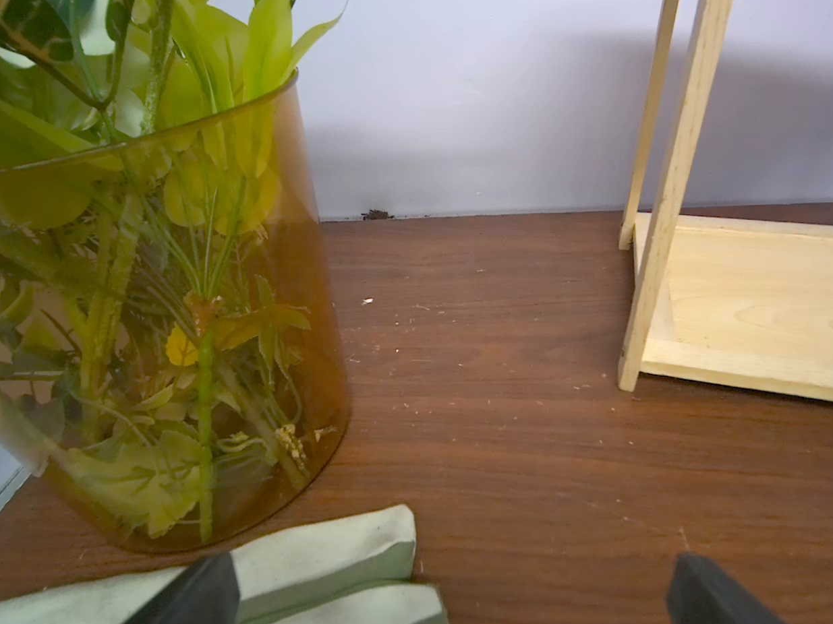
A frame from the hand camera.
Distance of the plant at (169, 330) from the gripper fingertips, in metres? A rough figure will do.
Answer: 0.12
